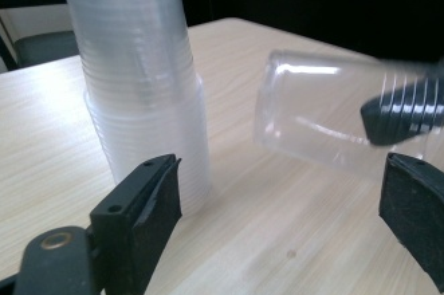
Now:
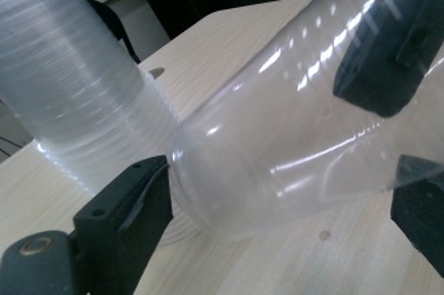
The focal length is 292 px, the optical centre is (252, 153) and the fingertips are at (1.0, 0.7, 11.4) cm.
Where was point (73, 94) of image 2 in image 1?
[141, 78]
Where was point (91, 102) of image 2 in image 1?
[151, 89]
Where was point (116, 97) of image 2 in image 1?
[171, 92]
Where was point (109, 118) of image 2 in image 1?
[158, 106]
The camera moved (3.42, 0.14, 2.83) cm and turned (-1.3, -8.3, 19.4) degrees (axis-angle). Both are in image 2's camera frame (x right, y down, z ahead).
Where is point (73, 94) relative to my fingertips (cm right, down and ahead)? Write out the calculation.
In image 1: (141, 78)
Lens distortion: small
Corrected for the turn = (141, 78) rotated by (1.3, 8.3, -19.4) degrees = (168, 107)
Shift in x = 168 − 73 = 95 px
Pixels from centre = 168 − 252 = -84 px
Depth = (focal length × move right − pixels from centre × move ahead) / shift = (292 × 3.42 − (-84) × 2.83) / 95 = (998.64 − (-237.72)) / 95 = 1236.36 / 95 = 13.0 cm
Right of the camera = (x − centre x) × depth / focal length = (73 − 252) × 13.0 / 292 = -8.0 cm
Down from the camera = (y − centre y) × depth / focal length = (94 − 153) × 13.0 / 292 = -2.6 cm
Offset = (right, down, depth) − fingertips = (-8.0, -2.6, 13.0) − (1.0, 0.7, 11.4) = (-9.0, -3.3, 1.6) cm
If I closed now, would that point be between the fingertips? no
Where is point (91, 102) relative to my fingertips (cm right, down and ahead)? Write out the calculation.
In image 1: (151, 89)
Lens distortion: small
Corrected for the turn = (151, 89) rotated by (1.3, 8.3, -19.4) degrees = (180, 114)
Shift in x = 180 − 91 = 89 px
Pixels from centre = 180 − 252 = -72 px
Depth = (focal length × move right − pixels from centre × move ahead) / shift = (292 × 3.42 − (-72) × 2.83) / 89 = (998.64 − (-203.76)) / 89 = 1202.4 / 89 = 13.5 cm
Right of the camera = (x − centre x) × depth / focal length = (91 − 252) × 13.5 / 292 = -7.4 cm
Down from the camera = (y − centre y) × depth / focal length = (102 − 153) × 13.5 / 292 = -2.4 cm
Offset = (right, down, depth) − fingertips = (-7.4, -2.4, 13.5) − (1.0, 0.7, 11.4) = (-8.4, -3.1, 2.1) cm
If I closed now, would that point be between the fingertips? no
